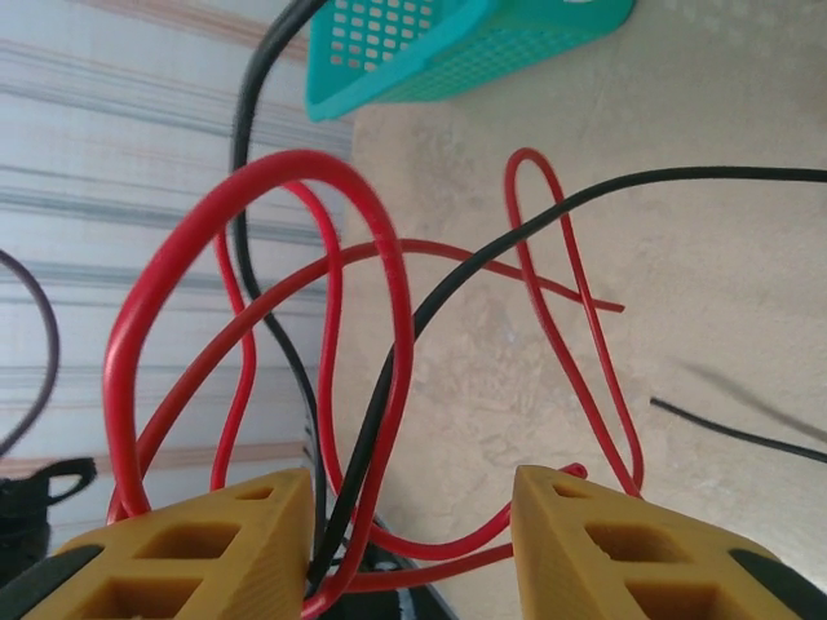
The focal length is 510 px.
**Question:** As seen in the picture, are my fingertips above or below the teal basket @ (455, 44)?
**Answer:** below

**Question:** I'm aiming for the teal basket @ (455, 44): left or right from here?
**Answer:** right

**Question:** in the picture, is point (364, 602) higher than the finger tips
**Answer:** no

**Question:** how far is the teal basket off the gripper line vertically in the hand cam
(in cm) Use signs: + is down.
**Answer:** -7.5

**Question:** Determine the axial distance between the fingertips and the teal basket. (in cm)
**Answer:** 17.6

